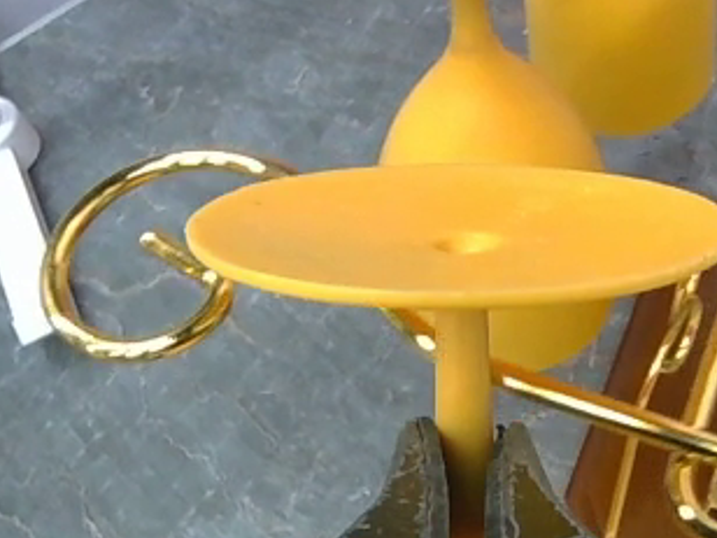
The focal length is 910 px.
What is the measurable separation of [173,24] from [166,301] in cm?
23.9

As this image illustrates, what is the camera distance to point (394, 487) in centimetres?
10.9

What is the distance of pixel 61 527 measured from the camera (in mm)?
471

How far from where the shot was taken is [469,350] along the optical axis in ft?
0.40

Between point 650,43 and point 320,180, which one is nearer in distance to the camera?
point 320,180

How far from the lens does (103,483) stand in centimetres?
48.0

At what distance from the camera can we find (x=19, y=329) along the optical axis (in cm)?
51.7

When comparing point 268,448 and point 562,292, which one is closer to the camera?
point 562,292

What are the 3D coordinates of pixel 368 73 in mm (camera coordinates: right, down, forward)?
(8, -124, 599)

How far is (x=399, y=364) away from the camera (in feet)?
1.54

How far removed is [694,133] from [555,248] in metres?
0.42

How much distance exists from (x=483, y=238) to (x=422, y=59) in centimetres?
48.0

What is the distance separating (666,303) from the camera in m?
0.43

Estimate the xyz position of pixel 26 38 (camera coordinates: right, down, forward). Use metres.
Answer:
(-0.240, -0.167, 0.719)

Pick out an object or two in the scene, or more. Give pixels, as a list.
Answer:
- yellow wine glass [462,236]

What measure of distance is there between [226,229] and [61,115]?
0.56 meters

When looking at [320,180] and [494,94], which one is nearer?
[320,180]

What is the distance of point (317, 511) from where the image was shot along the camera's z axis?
1.432ft
